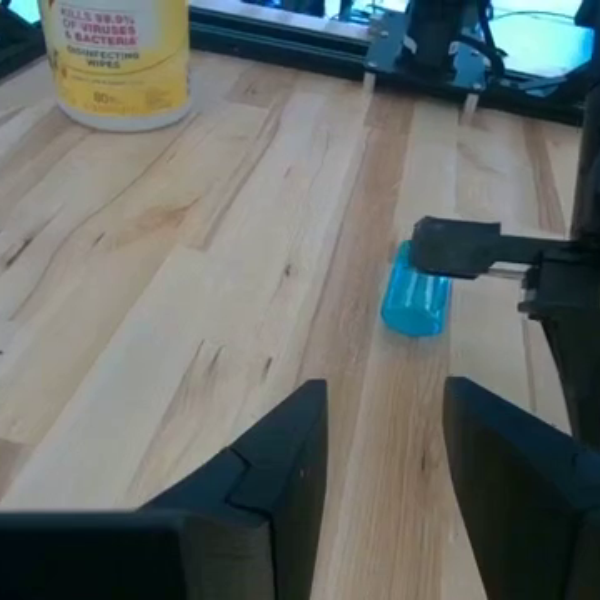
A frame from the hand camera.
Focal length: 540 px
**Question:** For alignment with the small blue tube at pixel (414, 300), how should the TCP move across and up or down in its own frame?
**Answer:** right by 2.9 cm, down by 4.5 cm

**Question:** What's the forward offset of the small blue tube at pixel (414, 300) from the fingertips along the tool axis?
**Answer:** 18.7 cm

